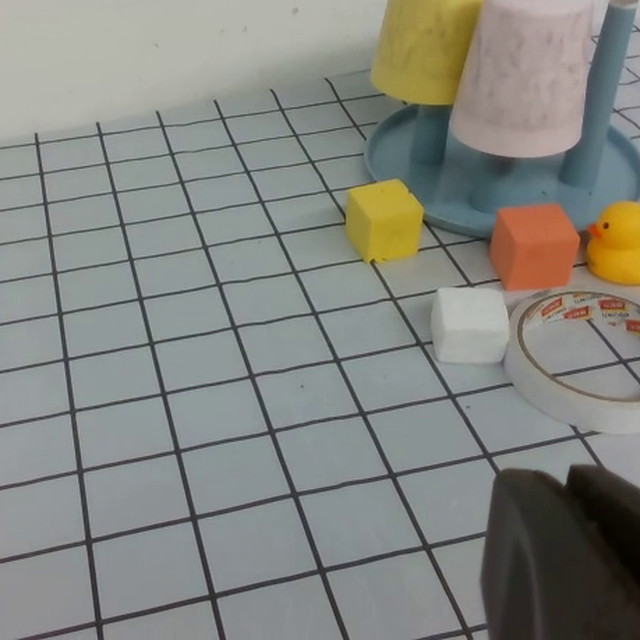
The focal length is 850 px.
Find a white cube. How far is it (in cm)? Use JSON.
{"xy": [469, 325], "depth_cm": 43.6}
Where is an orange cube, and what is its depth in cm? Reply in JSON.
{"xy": [536, 244], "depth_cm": 47.5}
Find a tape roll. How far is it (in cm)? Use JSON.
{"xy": [596, 357], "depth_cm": 45.4}
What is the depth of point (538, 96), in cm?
47.5
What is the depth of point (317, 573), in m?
0.36
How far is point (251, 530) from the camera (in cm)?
37.9
